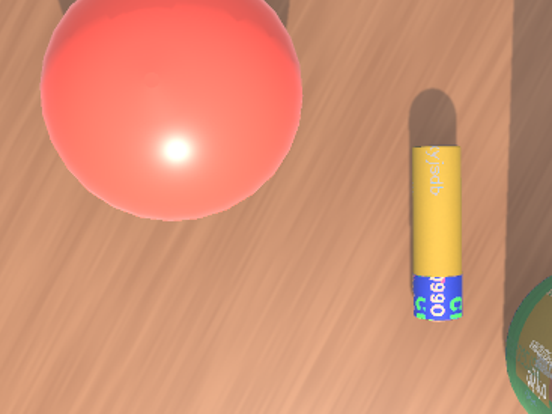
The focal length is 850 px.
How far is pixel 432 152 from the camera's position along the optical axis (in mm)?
241

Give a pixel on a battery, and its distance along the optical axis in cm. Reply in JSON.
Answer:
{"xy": [436, 232], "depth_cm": 24.2}

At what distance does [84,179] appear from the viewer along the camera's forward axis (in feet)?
0.691

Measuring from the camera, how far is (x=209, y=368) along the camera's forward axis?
0.261 metres

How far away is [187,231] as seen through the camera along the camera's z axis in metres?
0.259

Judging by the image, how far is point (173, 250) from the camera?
0.851 ft

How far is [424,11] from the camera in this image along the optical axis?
253mm

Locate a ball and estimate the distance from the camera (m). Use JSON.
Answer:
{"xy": [172, 91], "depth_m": 0.190}

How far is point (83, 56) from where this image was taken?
195 millimetres

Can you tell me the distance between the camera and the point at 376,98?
0.836ft
